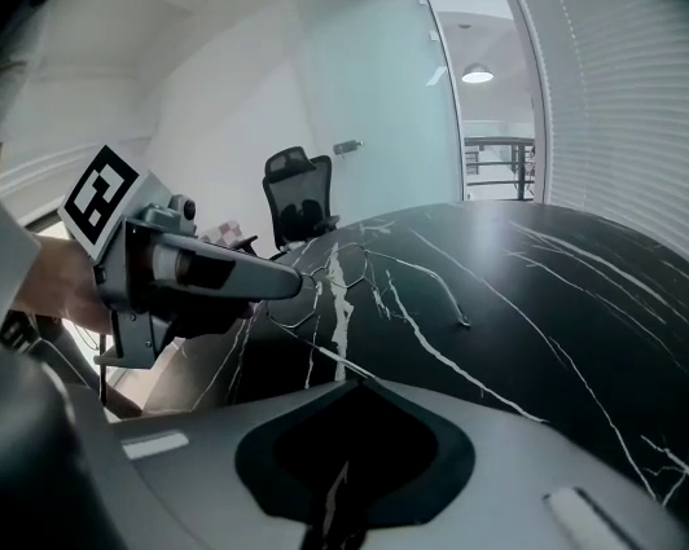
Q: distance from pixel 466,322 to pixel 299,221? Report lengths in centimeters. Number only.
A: 130.9
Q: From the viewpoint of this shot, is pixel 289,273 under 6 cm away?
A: No.
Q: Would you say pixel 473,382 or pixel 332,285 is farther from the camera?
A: pixel 332,285
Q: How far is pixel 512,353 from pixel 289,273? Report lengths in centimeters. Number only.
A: 17.5
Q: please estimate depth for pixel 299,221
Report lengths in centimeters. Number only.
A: 131.4
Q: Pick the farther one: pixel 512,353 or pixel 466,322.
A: pixel 466,322
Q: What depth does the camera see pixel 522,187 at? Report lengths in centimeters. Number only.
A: 135.2
